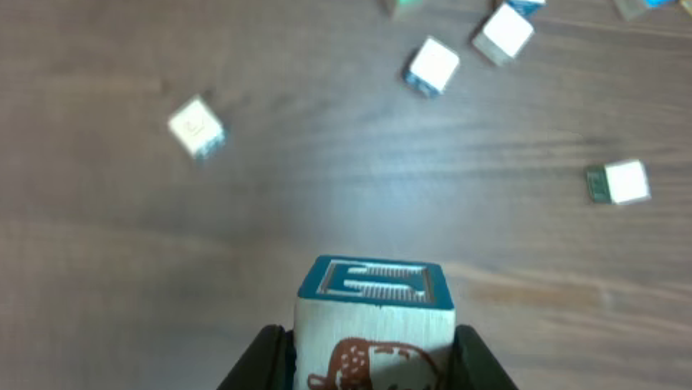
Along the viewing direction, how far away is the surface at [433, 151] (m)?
0.390 m

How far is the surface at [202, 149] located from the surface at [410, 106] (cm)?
17.0 cm

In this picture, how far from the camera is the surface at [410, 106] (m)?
0.387 m

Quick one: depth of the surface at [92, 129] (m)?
0.369 m

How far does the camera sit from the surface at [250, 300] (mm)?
381 mm

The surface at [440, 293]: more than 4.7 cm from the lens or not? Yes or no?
yes

